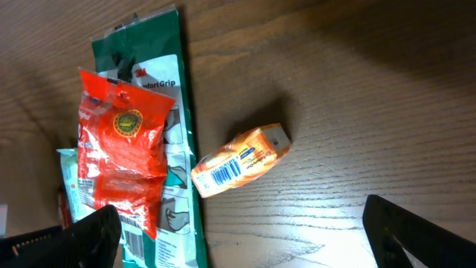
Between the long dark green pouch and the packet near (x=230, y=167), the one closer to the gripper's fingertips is the packet.
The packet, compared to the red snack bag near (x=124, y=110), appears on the right side in the image.
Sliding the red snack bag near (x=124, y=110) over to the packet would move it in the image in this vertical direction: down.
